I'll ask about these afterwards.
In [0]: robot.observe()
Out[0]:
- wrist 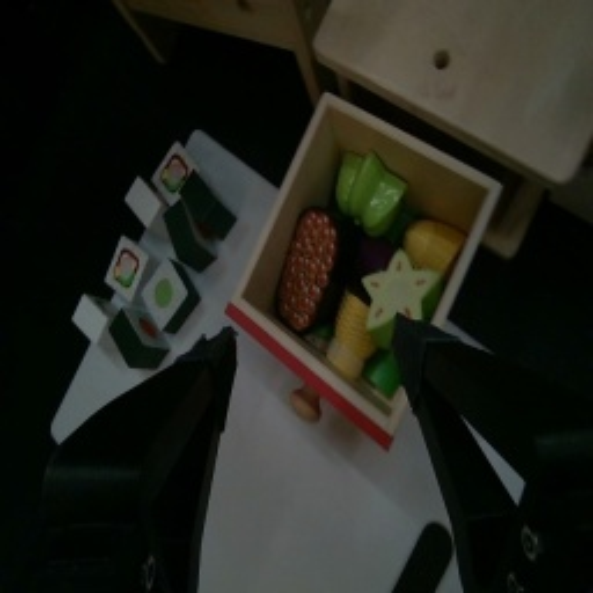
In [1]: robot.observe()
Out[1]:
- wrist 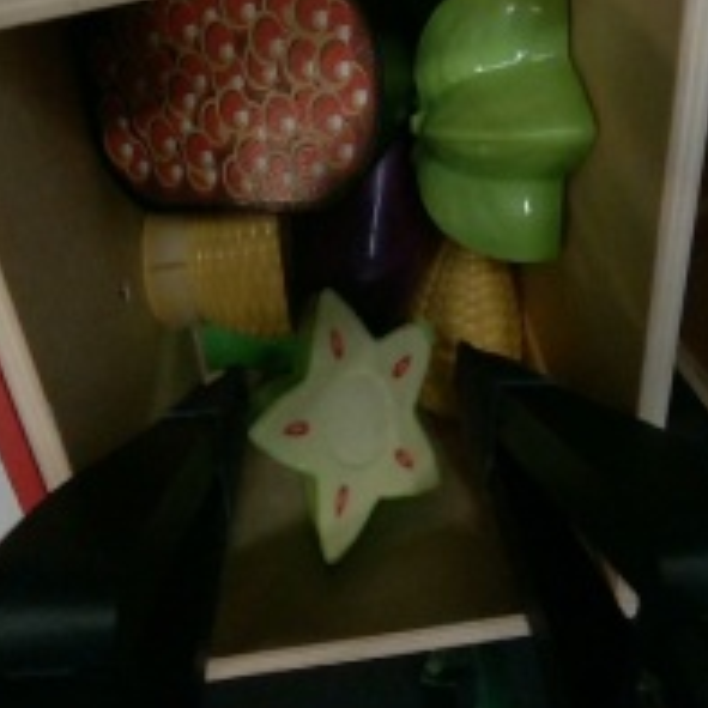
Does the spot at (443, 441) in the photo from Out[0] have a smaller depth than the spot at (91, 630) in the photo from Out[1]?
no
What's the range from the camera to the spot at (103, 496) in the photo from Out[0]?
about 7.0 cm
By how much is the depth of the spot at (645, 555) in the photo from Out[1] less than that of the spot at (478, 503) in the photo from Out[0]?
2.5 cm
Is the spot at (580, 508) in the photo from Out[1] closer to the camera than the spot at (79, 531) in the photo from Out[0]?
no
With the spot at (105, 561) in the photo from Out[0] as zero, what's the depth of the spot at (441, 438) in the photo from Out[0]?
about 4.8 cm
